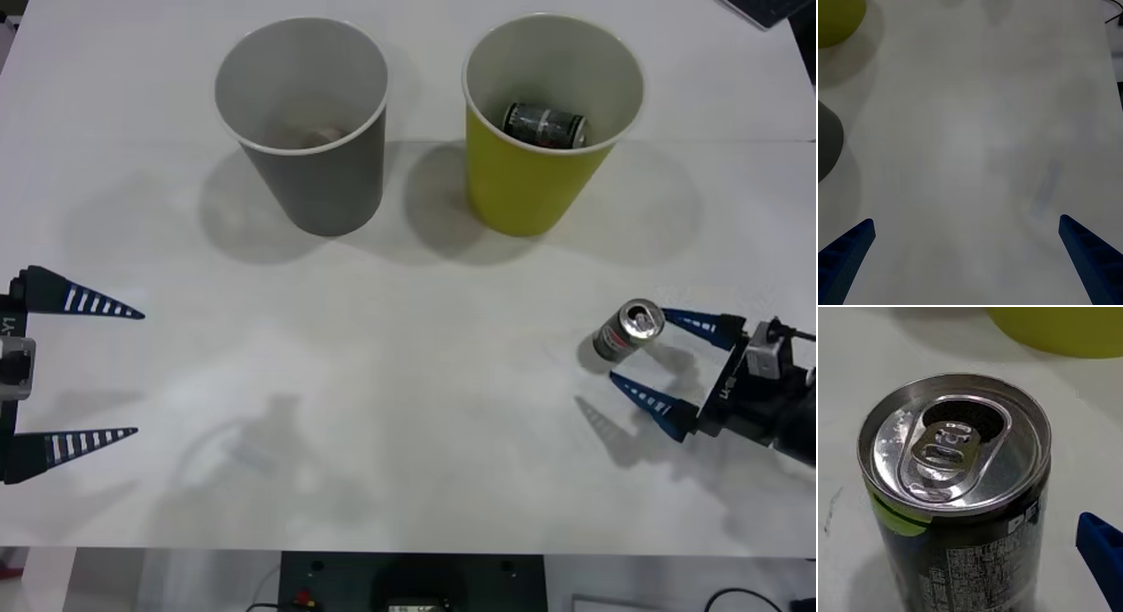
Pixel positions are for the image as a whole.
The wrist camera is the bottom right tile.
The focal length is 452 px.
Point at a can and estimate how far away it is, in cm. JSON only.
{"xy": [956, 525], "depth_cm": 10.7}
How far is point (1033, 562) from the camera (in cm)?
13.7
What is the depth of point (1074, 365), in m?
0.300
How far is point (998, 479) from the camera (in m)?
0.112
